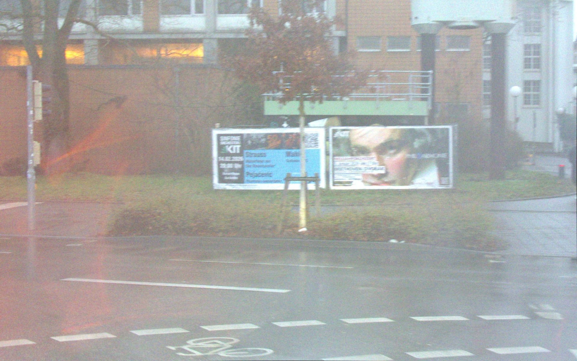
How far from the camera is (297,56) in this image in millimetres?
18909

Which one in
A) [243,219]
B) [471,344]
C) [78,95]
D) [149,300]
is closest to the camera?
[471,344]

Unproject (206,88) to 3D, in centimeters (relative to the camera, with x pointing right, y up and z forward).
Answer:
(-324, 353, 4172)

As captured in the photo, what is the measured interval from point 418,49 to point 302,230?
3836cm

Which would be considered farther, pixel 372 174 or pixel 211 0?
pixel 211 0

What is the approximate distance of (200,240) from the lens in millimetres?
19575

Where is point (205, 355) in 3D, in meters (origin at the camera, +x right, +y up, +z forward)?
(-0.66, -1.44, 8.37)

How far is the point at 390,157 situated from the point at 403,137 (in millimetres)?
653

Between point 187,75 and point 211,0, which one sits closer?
point 187,75

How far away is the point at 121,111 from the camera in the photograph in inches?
1773

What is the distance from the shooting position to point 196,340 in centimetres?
910

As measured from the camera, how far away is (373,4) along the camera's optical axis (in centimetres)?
5675

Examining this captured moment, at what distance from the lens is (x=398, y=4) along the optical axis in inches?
2227

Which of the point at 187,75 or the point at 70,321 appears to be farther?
the point at 187,75

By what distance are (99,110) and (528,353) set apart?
38.2 meters

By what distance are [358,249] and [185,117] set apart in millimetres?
26959

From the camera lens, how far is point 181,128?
44.7 meters

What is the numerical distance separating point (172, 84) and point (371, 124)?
16841 millimetres

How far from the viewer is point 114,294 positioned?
12115 millimetres

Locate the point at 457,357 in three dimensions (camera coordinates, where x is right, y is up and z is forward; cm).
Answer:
(139, -146, 837)

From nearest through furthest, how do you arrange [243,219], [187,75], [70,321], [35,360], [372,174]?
[35,360] < [70,321] < [243,219] < [372,174] < [187,75]

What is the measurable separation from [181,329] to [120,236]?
1100 cm

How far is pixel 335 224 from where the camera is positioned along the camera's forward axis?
18993mm
